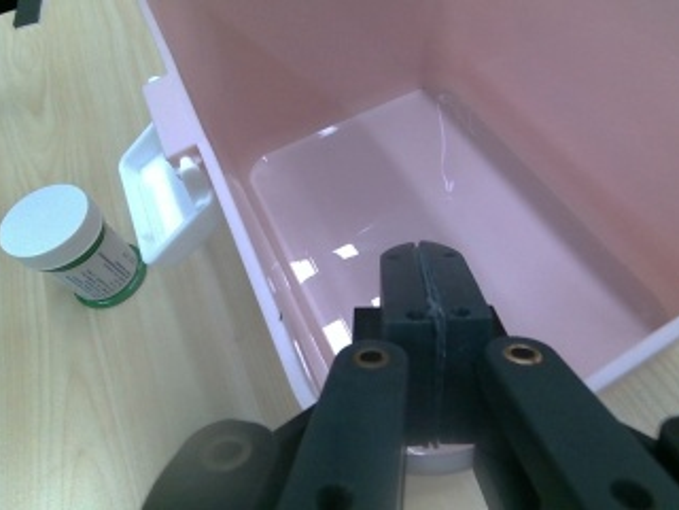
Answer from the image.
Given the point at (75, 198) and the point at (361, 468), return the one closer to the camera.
point at (361, 468)
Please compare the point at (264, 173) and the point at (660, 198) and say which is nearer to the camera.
point at (660, 198)
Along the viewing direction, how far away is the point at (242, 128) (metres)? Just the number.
0.267
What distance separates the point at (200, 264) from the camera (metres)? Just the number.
0.256
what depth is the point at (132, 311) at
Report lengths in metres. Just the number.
0.247
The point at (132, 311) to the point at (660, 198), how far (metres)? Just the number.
0.258
